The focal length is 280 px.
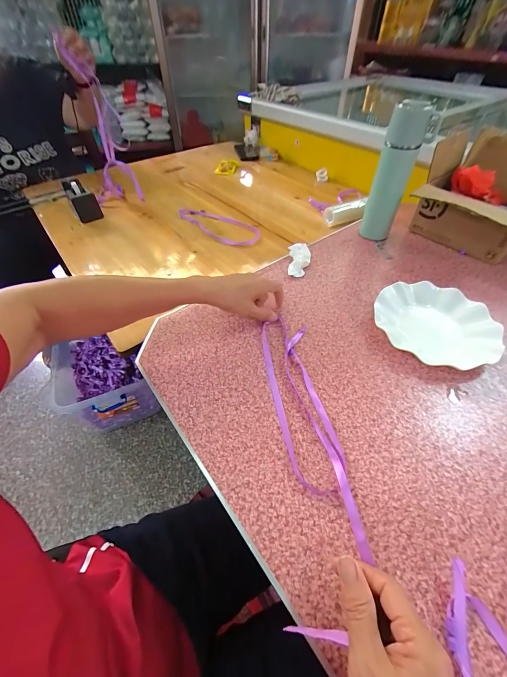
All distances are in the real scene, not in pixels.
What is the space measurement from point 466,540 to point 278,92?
4.240 feet

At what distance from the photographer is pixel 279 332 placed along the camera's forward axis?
46.9 cm

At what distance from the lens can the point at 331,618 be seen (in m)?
0.248

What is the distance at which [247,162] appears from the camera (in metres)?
1.044

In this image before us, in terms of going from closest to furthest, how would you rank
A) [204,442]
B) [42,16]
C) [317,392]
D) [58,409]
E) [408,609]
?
[408,609]
[204,442]
[317,392]
[58,409]
[42,16]

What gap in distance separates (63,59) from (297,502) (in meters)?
1.128

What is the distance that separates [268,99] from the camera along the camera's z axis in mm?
1025

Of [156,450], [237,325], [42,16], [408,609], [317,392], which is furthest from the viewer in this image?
[42,16]

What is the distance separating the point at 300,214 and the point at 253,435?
0.687m

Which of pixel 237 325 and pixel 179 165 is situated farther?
pixel 179 165

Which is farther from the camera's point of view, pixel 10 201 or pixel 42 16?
pixel 42 16

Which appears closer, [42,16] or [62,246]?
[62,246]

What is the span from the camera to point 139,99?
1.900 metres

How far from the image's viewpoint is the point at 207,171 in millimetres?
1000

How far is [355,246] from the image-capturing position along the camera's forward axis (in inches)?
24.83

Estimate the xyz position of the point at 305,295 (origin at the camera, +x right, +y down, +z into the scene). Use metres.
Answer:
(0.098, -0.080, 0.530)

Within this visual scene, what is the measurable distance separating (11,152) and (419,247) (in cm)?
127.5

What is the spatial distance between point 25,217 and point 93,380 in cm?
67.0

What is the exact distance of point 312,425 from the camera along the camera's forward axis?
1.197ft

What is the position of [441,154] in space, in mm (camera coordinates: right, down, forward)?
(373, -365, 556)

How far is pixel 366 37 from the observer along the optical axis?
1.636 meters

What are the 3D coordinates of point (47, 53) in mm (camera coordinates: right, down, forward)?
(-1306, -1804, 1773)

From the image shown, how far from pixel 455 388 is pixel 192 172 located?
1052 millimetres
